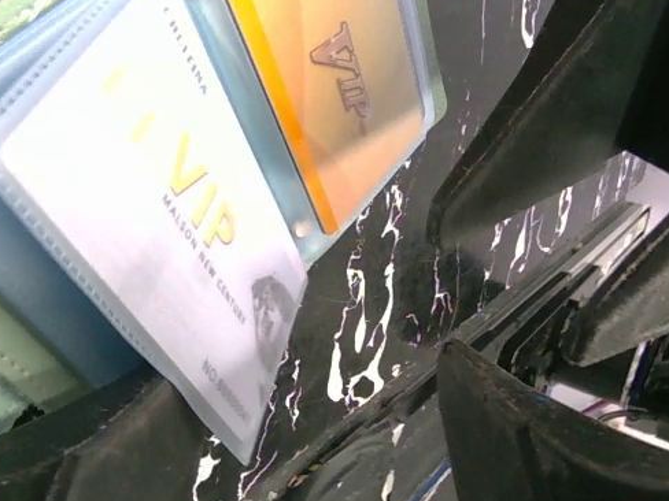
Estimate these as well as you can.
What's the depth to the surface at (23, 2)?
about 100 mm
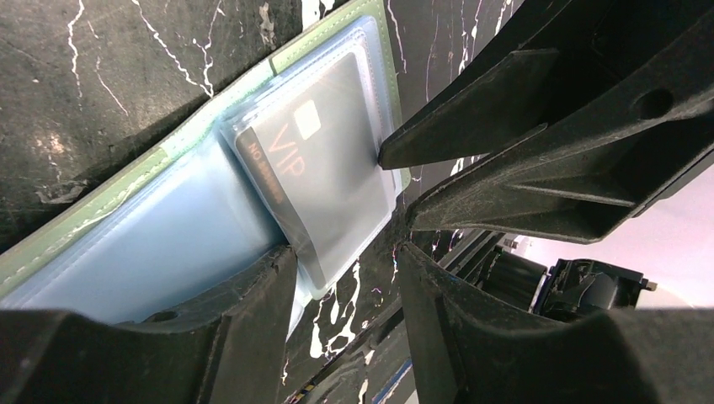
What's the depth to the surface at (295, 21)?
about 120 mm
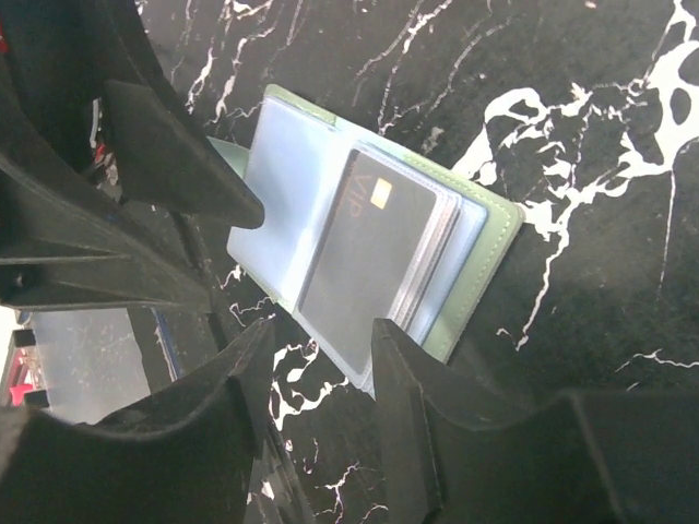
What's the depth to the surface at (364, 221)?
about 205 mm
